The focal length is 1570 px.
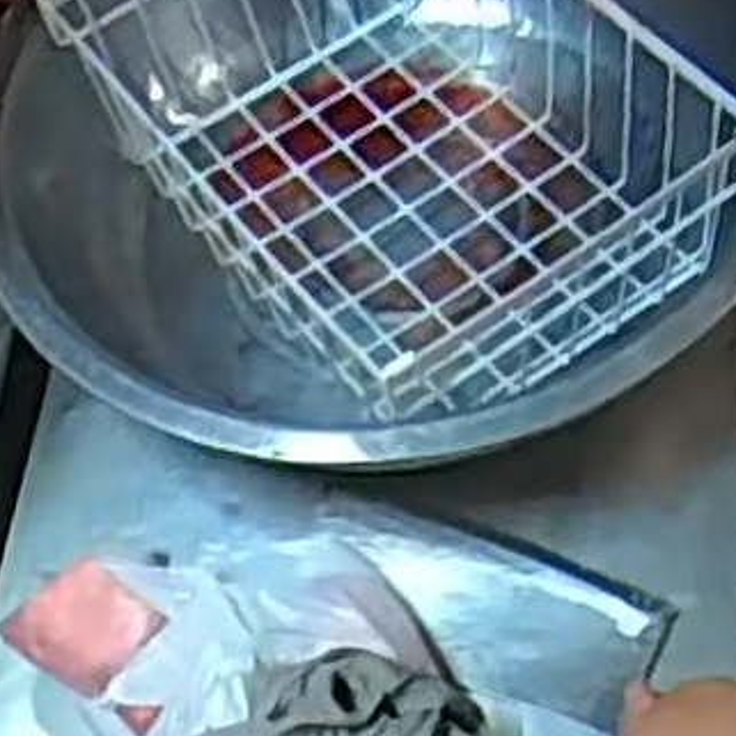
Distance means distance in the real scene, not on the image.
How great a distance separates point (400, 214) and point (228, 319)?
0.119 meters

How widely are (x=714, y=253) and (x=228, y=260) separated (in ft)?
0.971

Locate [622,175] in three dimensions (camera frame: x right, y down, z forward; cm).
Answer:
(14.9, -11.3, 91.4)

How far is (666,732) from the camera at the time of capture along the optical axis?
683 millimetres

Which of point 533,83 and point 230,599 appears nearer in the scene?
point 230,599

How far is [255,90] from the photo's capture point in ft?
3.244

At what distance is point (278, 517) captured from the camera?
852mm

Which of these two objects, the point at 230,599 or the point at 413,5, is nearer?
the point at 230,599

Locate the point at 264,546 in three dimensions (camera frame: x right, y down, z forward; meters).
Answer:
(-0.054, 0.094, 0.836)

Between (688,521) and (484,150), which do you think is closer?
(688,521)

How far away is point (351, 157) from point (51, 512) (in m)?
0.275

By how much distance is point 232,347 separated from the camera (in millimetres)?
905

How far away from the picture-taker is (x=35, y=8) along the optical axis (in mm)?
885

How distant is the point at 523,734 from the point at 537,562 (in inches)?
3.63

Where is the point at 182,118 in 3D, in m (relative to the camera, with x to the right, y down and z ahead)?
(-0.115, -0.156, 0.981)

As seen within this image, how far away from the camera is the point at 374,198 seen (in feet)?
3.080

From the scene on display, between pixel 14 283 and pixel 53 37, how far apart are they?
178mm

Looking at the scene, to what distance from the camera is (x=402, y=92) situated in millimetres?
974

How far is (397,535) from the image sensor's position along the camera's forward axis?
0.836 metres

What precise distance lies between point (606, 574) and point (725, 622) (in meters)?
0.065

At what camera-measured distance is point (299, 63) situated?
0.992 m
